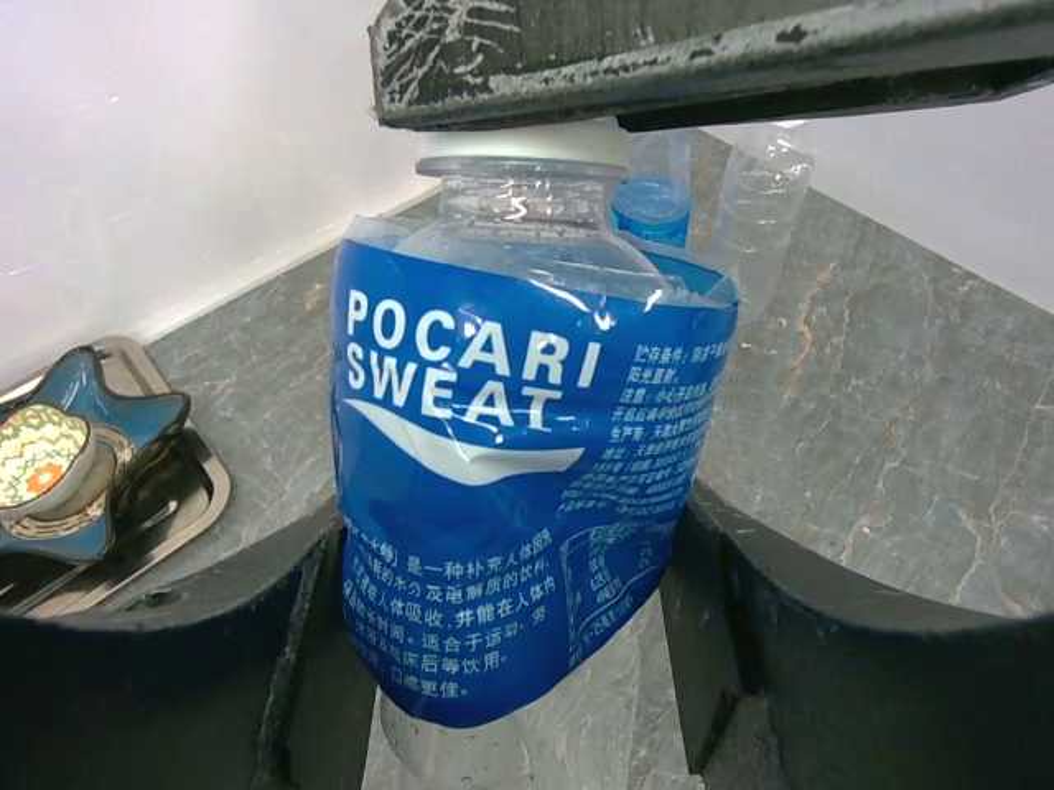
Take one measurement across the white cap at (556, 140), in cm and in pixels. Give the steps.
Physical span ≈ 2.9 cm
Edge pixels: (422, 134), (629, 144)
Apparent span = √((629 - 422)² + (144 - 134)²) = 207 px
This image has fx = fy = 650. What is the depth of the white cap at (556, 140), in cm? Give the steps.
Distance from the camera = focal length · physical span / apparent span = 650 · 2.9 / 207 = 9.1 cm
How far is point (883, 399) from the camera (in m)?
0.531
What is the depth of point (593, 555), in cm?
9.4
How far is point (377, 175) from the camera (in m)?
0.708
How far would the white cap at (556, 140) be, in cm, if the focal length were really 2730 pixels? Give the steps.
Distance from the camera = focal length · physical span / apparent span = 2730 · 2.9 / 207 = 38.2 cm
